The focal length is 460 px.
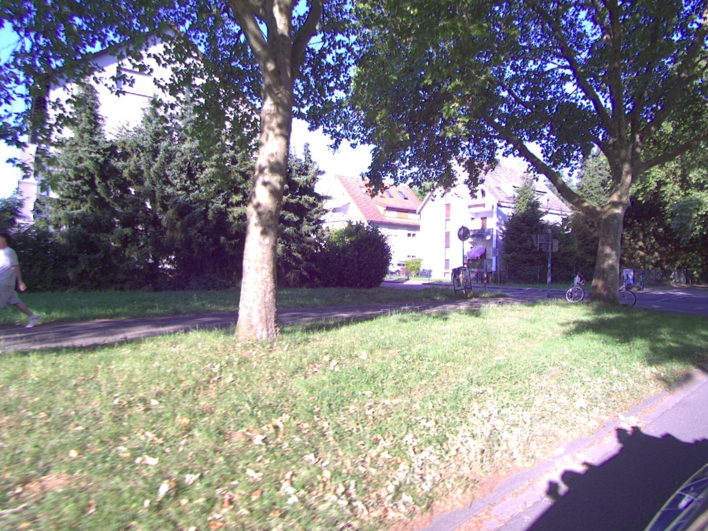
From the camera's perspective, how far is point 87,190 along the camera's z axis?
62.0 feet

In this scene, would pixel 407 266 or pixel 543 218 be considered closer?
pixel 543 218

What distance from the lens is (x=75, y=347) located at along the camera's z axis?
598 cm

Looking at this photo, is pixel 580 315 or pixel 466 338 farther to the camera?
pixel 580 315

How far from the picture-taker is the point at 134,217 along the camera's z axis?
2001cm

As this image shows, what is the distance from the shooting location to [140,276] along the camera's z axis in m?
19.4

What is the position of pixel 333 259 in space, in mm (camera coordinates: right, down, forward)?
(-1193, -347, 26094)

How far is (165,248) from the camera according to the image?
2028 centimetres

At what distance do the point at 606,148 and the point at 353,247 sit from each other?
42.8 ft

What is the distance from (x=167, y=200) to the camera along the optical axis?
19916 mm

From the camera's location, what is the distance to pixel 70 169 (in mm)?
18056

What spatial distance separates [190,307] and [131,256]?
33.5 feet

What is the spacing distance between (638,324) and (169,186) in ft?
60.7

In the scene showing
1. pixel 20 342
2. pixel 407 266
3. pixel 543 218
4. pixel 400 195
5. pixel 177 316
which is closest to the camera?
pixel 20 342

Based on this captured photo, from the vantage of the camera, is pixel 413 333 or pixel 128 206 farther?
pixel 128 206

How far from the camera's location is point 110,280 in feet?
63.9

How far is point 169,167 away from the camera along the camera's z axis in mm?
20413

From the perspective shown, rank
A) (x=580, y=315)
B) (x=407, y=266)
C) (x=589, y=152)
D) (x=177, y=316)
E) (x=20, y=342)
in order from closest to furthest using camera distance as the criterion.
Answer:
(x=20, y=342), (x=177, y=316), (x=580, y=315), (x=589, y=152), (x=407, y=266)

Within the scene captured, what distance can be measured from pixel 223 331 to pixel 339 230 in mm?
19451

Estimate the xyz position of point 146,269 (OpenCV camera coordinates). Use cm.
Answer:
(-935, 16, 2007)

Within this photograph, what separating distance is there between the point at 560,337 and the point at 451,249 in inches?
1555

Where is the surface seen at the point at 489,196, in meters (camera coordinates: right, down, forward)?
(12.58, -6.23, 43.87)

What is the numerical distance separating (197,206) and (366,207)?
133ft
